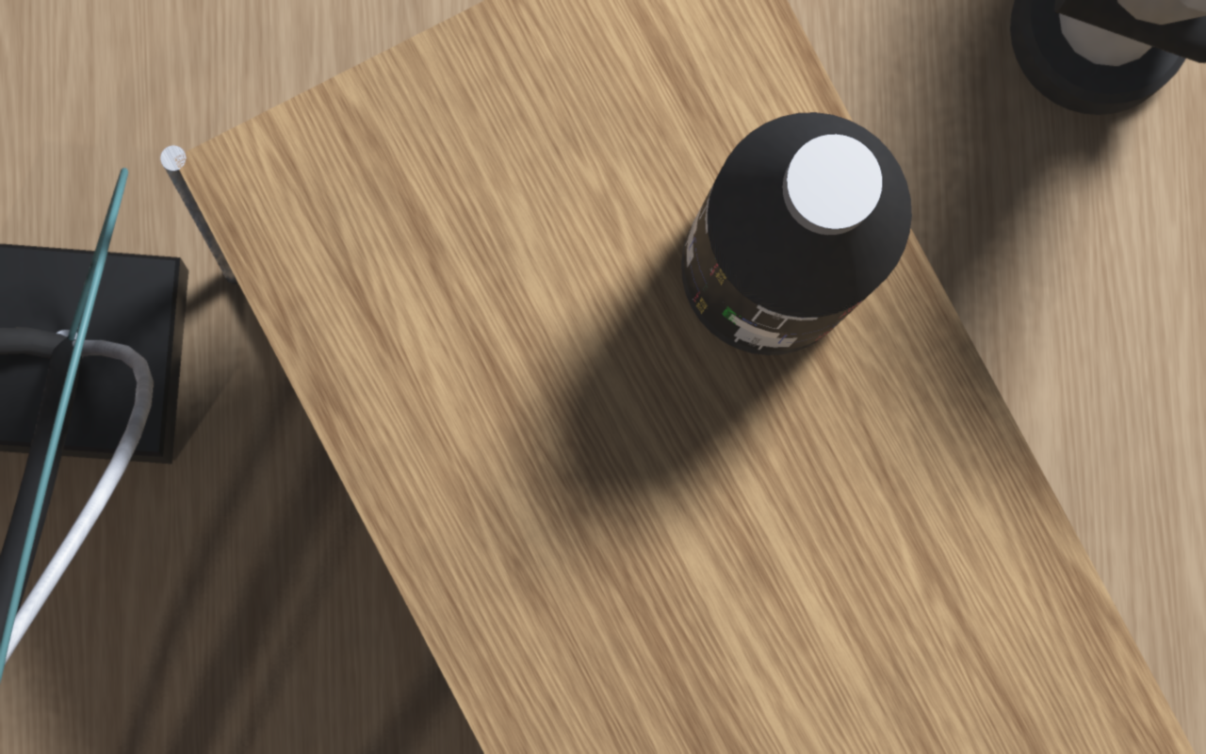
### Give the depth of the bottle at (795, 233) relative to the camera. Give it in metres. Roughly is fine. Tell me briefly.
Close to 0.9 m.

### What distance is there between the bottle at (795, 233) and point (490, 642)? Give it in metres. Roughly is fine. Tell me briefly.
About 0.2 m, straight-line.

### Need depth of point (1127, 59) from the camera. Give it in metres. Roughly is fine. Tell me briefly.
Looks like 1.4 m.

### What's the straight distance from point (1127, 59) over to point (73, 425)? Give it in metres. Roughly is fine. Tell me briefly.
Estimated: 0.5 m.

